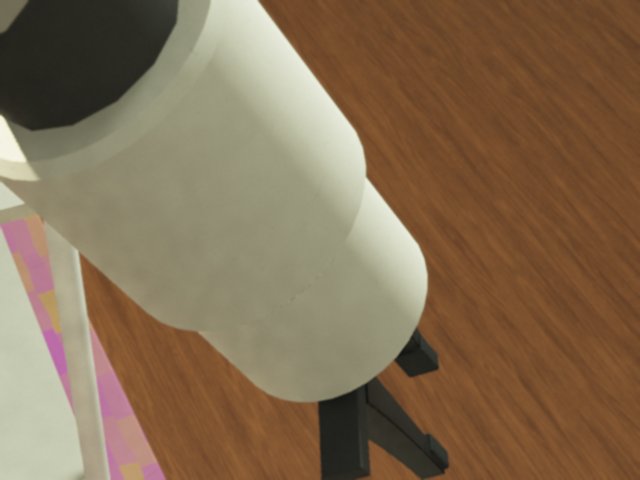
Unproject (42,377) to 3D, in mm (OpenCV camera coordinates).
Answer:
(-190, 94, 972)

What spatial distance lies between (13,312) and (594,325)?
1.45m

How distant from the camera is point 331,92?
274.0cm

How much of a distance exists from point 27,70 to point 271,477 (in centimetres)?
181.4

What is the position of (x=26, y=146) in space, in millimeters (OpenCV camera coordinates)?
(-66, -21, 319)

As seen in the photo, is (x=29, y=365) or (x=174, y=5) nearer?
(x=174, y=5)

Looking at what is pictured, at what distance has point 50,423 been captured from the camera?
944mm

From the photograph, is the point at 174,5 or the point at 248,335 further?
the point at 248,335

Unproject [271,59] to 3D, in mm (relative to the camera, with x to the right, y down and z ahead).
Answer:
(-11, -42, 332)

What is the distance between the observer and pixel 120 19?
30.3cm

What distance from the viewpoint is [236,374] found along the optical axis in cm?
221.7

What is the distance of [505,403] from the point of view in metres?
2.18

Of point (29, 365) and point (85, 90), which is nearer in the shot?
point (85, 90)

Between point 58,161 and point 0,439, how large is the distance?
2.155 feet

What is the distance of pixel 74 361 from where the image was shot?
0.83 meters

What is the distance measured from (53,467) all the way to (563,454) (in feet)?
4.33

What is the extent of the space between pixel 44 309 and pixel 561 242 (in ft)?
5.06

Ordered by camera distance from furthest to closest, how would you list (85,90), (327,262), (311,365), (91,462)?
(91,462), (311,365), (327,262), (85,90)

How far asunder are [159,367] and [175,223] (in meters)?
1.92

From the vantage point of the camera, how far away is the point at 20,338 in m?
1.00

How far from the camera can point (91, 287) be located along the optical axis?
2349 mm

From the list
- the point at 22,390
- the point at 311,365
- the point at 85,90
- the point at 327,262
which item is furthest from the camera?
the point at 22,390

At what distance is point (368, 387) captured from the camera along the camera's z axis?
0.41m
